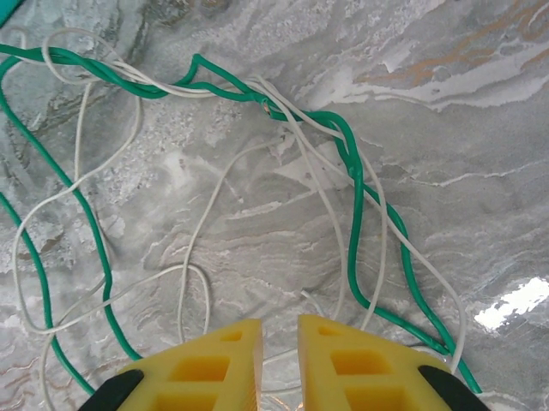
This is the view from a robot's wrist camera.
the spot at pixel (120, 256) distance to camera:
6.6 inches
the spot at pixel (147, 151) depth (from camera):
6.4 inches
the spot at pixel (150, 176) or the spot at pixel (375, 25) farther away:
The spot at pixel (150, 176)
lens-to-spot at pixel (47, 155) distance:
7.0 inches
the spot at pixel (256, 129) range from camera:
5.7 inches
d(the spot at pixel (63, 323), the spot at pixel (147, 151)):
4.2 inches
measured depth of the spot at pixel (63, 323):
7.1 inches
